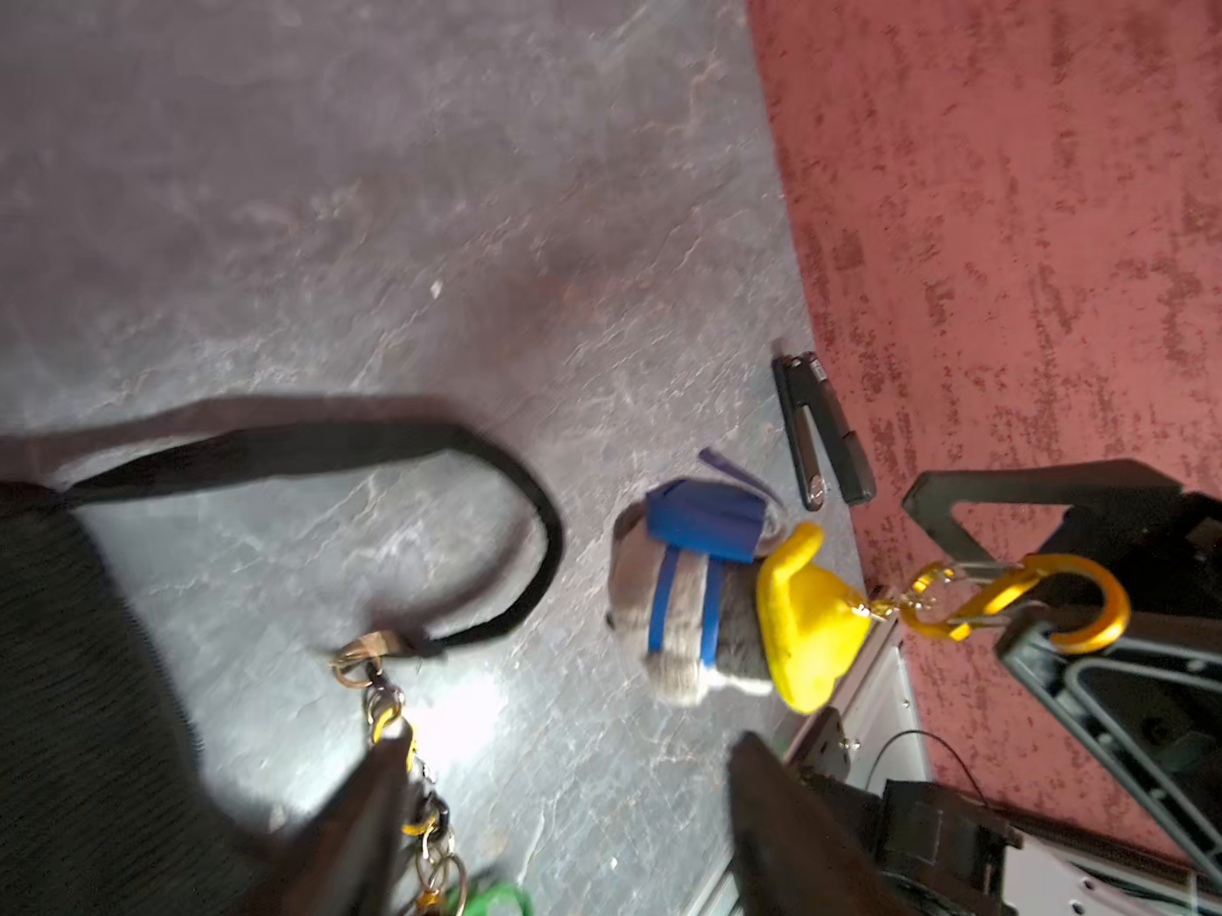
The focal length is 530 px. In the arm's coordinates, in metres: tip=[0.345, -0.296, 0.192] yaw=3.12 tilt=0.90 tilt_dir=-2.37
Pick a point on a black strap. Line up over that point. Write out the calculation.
Black strap: pixel (247, 455)
Where the gripper would land: (296, 630)
Error right in the picture ≈ -0.024 m
Error up in the picture ≈ 0.070 m
Picture right, in the arm's axes = (cos(yaw), sin(yaw)) = (cos(3.12), sin(3.12)) = (-1.000, 0.022)
Picture up, in the arm's axes = (-sin(yaw), cos(yaw)) = (-0.022, -1.000)
Move = error right × picture right + error up × picture up = -0.024 × (-1.000, 0.022) + 0.070 × (-0.022, -1.000) = (0.022, -0.071) m
Goal = tip + move = (0.345, -0.296) + (0.022, -0.071) = (0.367, -0.367) m
Length of the move = √(0.022² + (-0.071)²) = 0.074 m
Lined up before moving (within 0.02 m)? 0.074 ≥ 0.02, so no
